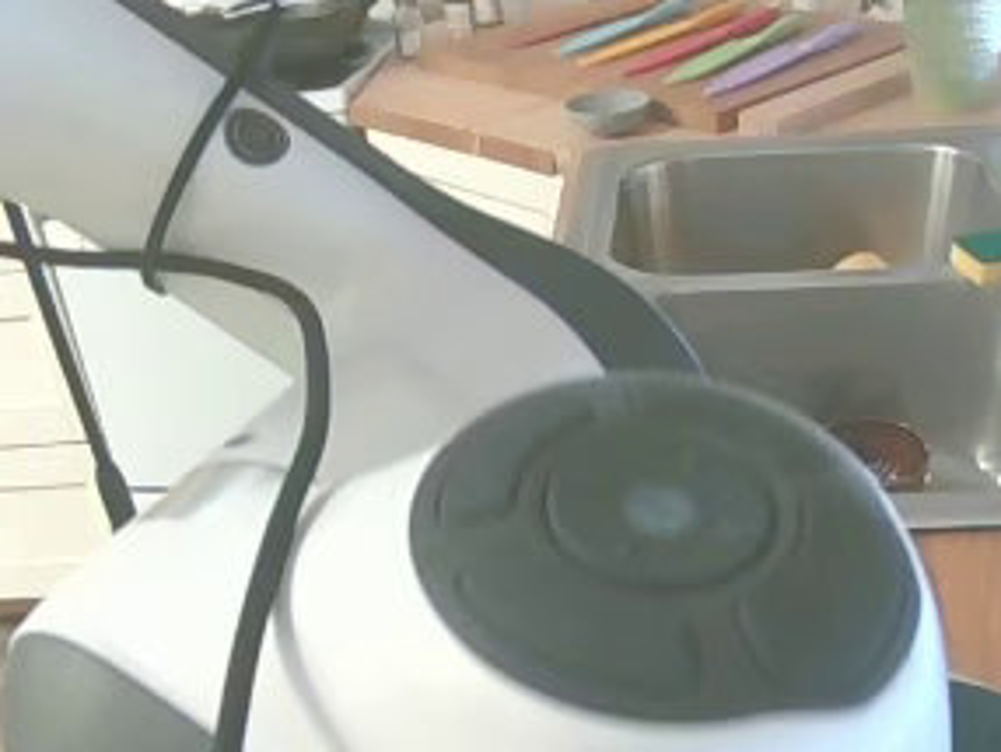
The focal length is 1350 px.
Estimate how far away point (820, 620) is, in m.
0.176
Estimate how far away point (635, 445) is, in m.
0.195
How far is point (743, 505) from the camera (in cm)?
18.7
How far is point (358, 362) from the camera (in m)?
0.287
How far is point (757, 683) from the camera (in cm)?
17.0
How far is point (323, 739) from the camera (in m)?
0.207
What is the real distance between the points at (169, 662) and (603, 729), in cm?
8.6
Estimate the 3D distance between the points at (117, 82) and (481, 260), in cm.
8.9
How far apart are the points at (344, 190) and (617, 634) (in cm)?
17.3
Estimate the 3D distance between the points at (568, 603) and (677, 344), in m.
0.143
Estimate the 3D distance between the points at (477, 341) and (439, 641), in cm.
12.1
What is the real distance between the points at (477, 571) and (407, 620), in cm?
1.4
